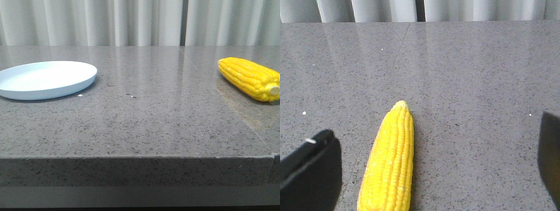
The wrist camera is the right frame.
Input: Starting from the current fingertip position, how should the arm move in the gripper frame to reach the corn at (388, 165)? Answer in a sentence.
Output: Expressed in the hand's own frame, the displacement to the corn at (388, 165) is 5.3 cm left, 13.9 cm down and 16.6 cm forward.
